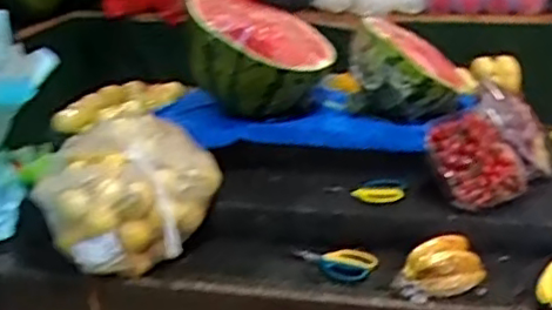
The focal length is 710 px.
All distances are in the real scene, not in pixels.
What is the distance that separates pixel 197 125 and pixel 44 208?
0.361 meters

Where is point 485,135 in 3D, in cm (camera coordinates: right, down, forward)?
(33.8, -3.1, 114.7)

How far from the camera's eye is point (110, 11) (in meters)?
2.663

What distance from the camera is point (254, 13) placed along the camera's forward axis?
132.8 centimetres

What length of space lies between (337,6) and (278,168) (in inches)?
51.73

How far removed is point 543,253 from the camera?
106.7 cm

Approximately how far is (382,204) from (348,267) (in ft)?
0.417

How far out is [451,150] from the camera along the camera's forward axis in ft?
3.710

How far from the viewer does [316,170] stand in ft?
4.110

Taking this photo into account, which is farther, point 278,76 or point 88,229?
point 278,76

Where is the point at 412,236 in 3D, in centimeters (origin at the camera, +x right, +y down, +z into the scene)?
(21.8, 13.0, 113.4)

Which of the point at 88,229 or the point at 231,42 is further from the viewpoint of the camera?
the point at 231,42

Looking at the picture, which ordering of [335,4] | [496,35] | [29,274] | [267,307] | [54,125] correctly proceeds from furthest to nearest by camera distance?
[335,4], [496,35], [54,125], [29,274], [267,307]

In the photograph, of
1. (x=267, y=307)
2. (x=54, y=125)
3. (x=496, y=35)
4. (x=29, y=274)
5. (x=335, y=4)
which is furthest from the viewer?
(x=335, y=4)

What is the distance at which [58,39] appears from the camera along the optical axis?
2.592 metres

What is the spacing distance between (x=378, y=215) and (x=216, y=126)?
375 mm

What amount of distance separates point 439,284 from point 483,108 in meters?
0.335

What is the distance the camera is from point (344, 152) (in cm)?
125.2

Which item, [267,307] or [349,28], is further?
[349,28]

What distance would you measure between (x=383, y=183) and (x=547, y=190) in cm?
26.6

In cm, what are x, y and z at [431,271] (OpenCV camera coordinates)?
(22.3, 16.8, 102.0)

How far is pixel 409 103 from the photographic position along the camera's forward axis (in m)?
1.234

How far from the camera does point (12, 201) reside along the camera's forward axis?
1.345 metres
